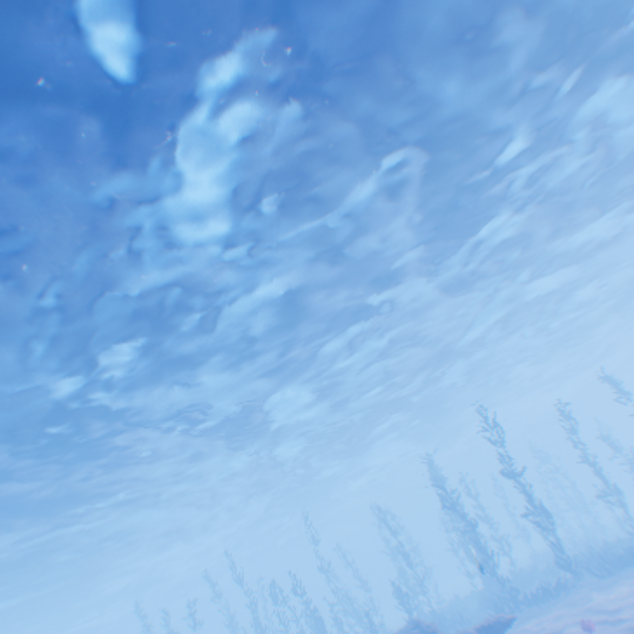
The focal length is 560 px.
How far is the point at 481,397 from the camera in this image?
46.4m

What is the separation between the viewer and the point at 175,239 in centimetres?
1445

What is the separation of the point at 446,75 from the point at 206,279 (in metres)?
7.91

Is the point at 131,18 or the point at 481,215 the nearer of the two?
the point at 131,18

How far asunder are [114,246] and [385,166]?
7.54m

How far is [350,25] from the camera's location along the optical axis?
1211 centimetres

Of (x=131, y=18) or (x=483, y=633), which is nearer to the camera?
(x=131, y=18)

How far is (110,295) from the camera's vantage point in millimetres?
14936

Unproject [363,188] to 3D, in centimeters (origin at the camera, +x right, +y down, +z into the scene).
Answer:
(120, -339, 1648)

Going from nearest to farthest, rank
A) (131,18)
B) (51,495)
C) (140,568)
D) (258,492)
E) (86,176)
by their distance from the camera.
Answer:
1. (131,18)
2. (86,176)
3. (51,495)
4. (258,492)
5. (140,568)

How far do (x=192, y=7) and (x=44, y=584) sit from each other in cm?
3870

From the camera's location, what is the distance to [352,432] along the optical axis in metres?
37.7

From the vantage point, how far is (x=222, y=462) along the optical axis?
100 feet

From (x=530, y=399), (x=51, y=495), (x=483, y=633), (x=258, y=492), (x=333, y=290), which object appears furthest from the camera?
(x=530, y=399)

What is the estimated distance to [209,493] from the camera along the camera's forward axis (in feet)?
114

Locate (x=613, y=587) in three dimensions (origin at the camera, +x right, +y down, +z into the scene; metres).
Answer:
(9.58, 8.84, 17.56)

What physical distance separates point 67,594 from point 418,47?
149 ft

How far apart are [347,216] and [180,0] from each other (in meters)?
8.11

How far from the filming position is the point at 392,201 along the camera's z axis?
17633 mm

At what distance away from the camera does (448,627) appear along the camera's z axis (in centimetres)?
2423

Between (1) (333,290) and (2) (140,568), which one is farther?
(2) (140,568)

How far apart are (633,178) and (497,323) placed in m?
9.86

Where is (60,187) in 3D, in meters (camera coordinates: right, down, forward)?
(-5.30, -2.56, 11.64)
